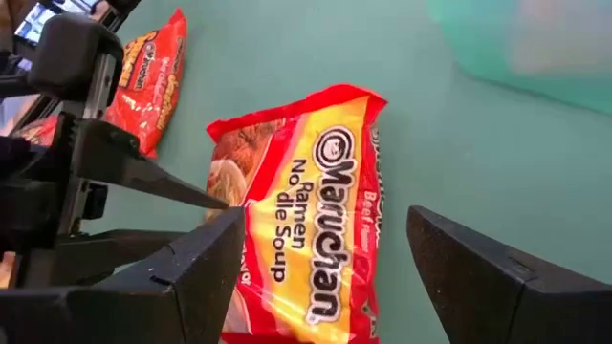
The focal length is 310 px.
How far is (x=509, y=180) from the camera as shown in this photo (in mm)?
142

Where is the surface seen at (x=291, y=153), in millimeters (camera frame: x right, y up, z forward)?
(-7, 10, 171)

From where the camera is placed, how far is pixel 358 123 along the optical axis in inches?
6.10

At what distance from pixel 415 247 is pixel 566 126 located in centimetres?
10.1

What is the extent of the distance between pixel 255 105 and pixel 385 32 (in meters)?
0.108

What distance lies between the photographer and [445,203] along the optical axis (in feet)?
0.502

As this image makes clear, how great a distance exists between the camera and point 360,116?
155 millimetres

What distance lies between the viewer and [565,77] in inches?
4.85

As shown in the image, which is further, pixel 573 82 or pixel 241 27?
pixel 241 27

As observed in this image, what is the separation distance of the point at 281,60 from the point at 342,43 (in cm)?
5.3

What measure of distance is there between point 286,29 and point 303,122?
128mm

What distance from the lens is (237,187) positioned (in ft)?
0.610

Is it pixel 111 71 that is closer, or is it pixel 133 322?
pixel 133 322

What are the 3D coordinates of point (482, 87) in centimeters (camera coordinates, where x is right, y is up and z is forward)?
(9.4, 4.5, 16.3)

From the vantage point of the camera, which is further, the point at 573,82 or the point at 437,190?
the point at 437,190

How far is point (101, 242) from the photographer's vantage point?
0.512 ft

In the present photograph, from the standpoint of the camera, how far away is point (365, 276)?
13.4 cm

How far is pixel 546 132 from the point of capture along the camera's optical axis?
0.464ft

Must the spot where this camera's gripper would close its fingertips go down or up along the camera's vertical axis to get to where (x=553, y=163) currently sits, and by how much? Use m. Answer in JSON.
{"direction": "up", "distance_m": 0.022}

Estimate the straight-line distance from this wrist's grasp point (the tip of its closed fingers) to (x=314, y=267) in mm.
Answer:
42

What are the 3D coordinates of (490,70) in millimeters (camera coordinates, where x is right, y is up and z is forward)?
(91, 50, 151)

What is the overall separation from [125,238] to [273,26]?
20.6 centimetres

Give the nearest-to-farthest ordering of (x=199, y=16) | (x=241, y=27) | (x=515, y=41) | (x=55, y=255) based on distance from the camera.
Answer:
(x=515, y=41)
(x=55, y=255)
(x=241, y=27)
(x=199, y=16)

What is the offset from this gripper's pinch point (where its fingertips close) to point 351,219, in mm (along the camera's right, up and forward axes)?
(11, -3, 34)

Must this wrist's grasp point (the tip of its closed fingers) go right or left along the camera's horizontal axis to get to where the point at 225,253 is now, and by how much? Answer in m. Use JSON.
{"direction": "left", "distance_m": 0.032}

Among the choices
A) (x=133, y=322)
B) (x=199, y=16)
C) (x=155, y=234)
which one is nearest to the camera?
(x=133, y=322)

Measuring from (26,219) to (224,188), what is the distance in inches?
3.74
